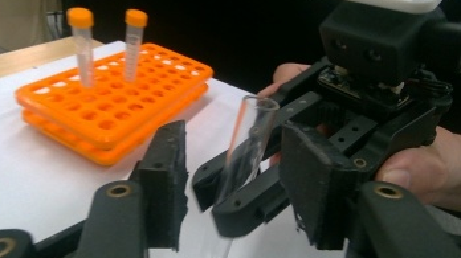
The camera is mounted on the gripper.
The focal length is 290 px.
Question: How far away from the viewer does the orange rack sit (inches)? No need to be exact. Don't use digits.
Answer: Eleven inches

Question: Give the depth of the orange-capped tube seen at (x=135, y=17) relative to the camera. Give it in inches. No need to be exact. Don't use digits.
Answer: Twelve inches

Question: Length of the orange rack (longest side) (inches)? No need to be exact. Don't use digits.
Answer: Nine inches

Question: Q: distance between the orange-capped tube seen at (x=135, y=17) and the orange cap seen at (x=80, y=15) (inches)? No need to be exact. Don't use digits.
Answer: Two inches

